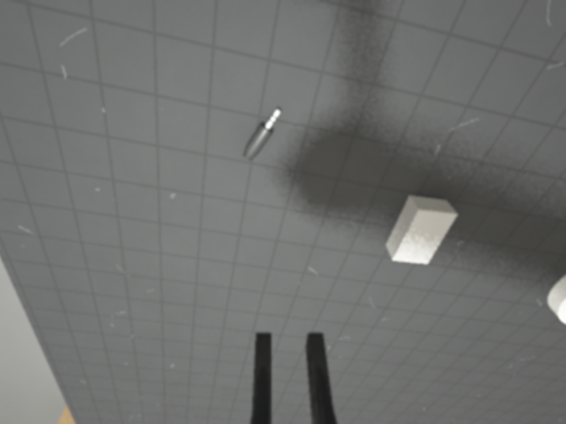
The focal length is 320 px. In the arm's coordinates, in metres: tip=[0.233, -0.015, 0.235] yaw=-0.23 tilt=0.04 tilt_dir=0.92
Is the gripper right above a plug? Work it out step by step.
Plug: pixel (260, 138)
Going straight down, the gripper lands at: (277, 164)
Error right in the image: about -0.013 m
Error up in the image: about 0.025 m
Image right, in the arm's axes = (cos(yaw), sin(yaw)) = (cos(-0.23), sin(-0.23)) = (0.974, -0.228)
Image up, in the arm's axes = (-sin(yaw), cos(yaw)) = (0.228, 0.974)
Move = error right * image right + error up * image up = -0.013 * (0.974, -0.228) + 0.025 * (0.228, 0.974) = (-0.007, 0.027) m
Goal = tip + move = (0.233, -0.015) + (-0.007, 0.027) = (0.226, 0.012) m
Length of the move = sqrt((-0.007)^2 + 0.027^2) = 0.028 m
Lined up (within 0.02 m)? 0.028 >= 0.02, so no
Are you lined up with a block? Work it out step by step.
Block: pixel (420, 229)
Going straight down, the gripper lands at: (277, 164)
Error right in the image: about 0.114 m
Error up in the image: about -0.044 m
Image right, in the arm's axes = (cos(yaw), sin(yaw)) = (cos(-0.23), sin(-0.23)) = (0.974, -0.228)
Image up, in the arm's axes = (-sin(yaw), cos(yaw)) = (0.228, 0.974)
Move = error right * image right + error up * image up = 0.114 * (0.974, -0.228) + (-0.044) * (0.228, 0.974) = (0.101, -0.069) m
Goal = tip + move = (0.233, -0.015) + (0.101, -0.069) = (0.334, -0.084) m
Length of the move = sqrt(0.101^2 + (-0.069)^2) = 0.122 m
Lined up (within 0.02 m)? 0.122 >= 0.02, so no
